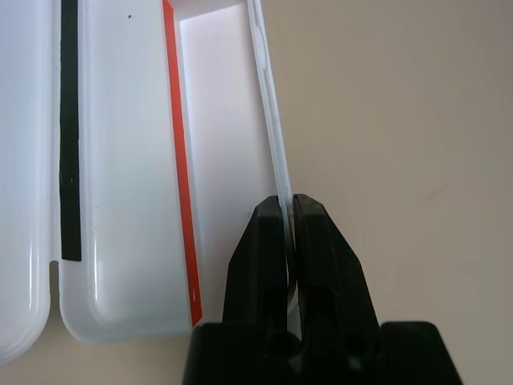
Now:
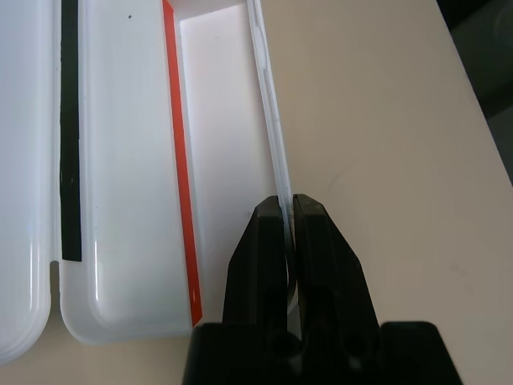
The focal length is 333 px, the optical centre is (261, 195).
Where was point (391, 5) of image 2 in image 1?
[505, 40]
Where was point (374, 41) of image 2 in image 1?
[483, 74]
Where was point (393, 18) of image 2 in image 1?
[506, 53]
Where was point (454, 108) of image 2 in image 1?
out of view
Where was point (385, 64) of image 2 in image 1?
[492, 99]
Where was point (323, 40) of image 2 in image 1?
[429, 64]
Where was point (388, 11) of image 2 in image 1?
[501, 45]
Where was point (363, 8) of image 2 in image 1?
[474, 38]
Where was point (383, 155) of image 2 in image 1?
[478, 190]
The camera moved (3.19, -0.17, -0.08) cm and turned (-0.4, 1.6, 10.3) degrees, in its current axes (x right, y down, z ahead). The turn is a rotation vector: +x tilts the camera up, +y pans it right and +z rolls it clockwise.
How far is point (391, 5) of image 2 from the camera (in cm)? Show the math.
Match in image 1: (505, 40)
Lens distortion: small
Without the rotation = (505, 40) rotated by (0.4, -1.6, -10.3) degrees = (461, 0)
Parallax in x = 461 - 391 = 70 px
Pixels from centre = 461 - 261 = 200 px
Depth = (focal length * move right - pixels from centre * move ahead) / parallax = (333 * 3.19 - 200 * (-0.08)) / 70 = (1062.27 - (-16)) / 70 = 1078.27 / 70 = 15.4 cm
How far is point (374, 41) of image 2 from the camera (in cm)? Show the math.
Match in image 1: (483, 74)
Lens distortion: small
Without the rotation = (483, 74) rotated by (0.4, -1.6, -10.3) degrees = (446, 37)
Parallax in x = 446 - 374 = 72 px
Pixels from centre = 446 - 261 = 185 px
Depth = (focal length * move right - pixels from centre * move ahead) / parallax = (333 * 3.19 - 185 * (-0.08)) / 72 = (1062.27 - (-14.8)) / 72 = 1077.07 / 72 = 15.0 cm
